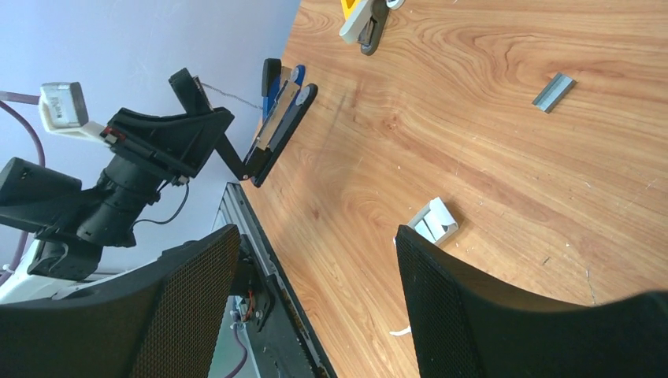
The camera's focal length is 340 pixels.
Prompt: What depth would a depth sensor at the camera report for the spot at column 476, row 323? In cm, please. Number only.
Response: 7

Prompt: Work out how far the spot at column 139, row 49 is from the camera's viewpoint. In cm, please. Number only.
Response: 64

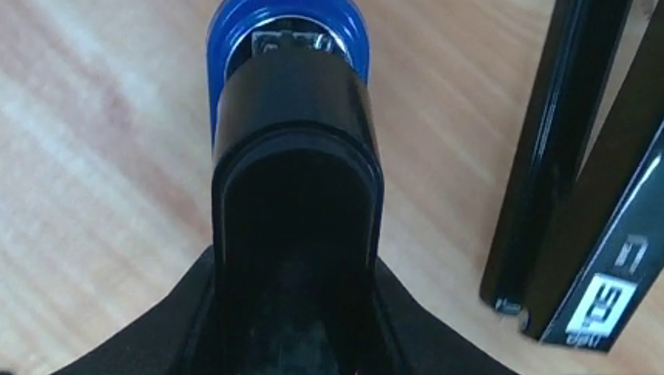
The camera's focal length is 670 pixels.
Prompt: What depth would a depth sensor at the camera report for the spot at column 98, row 289? In cm, please. Number only.
Response: 20

Prompt: Work out how far the spot at column 558, row 182 is from the camera's viewpoint. In cm, please. Number only.
Response: 20

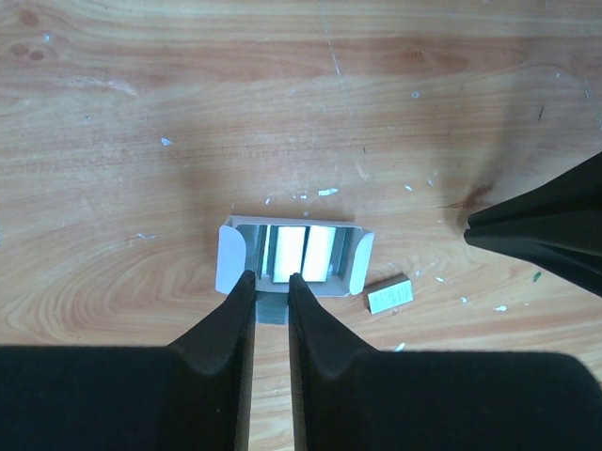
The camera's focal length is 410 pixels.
Prompt: What depth would a depth sensor at the camera report for the spot at column 44, row 60? In cm, please. Number only.
Response: 13

Prompt: Work out how far the spot at column 359, row 243 is from the camera's viewpoint. In cm, please. Number only.
Response: 17

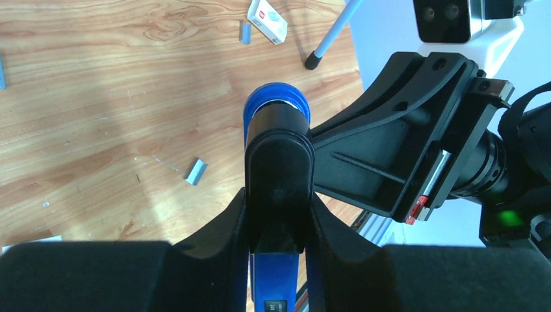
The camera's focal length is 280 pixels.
Prompt: What depth would a depth sensor at the camera report for the spot at column 338, row 82? In cm, please. Number only.
Response: 51

Prompt: Work out how far the spot at column 124, row 36 is from the camera's viewpoint. In cm, please. Number only.
Response: 24

